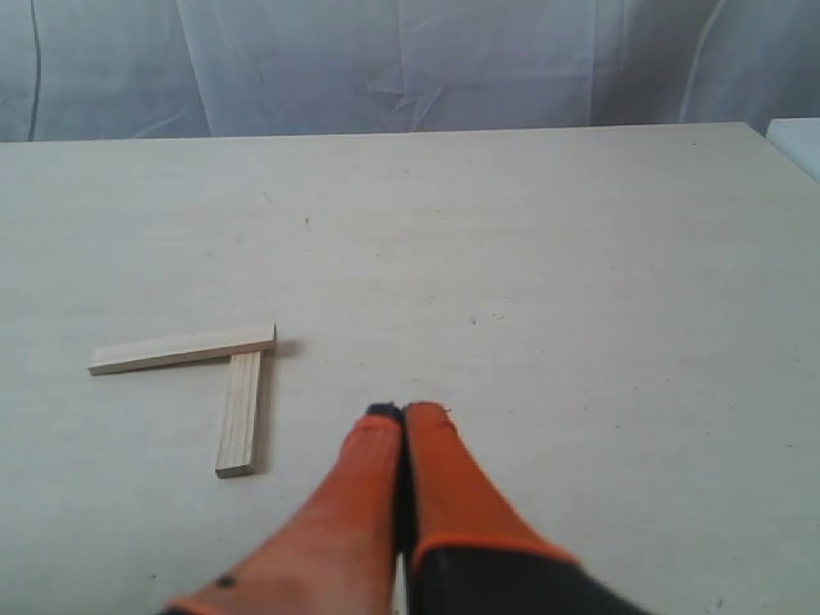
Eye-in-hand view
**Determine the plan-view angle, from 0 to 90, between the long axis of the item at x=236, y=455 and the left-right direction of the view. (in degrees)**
82

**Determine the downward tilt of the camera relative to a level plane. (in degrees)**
39

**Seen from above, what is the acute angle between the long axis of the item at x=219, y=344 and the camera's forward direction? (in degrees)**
86

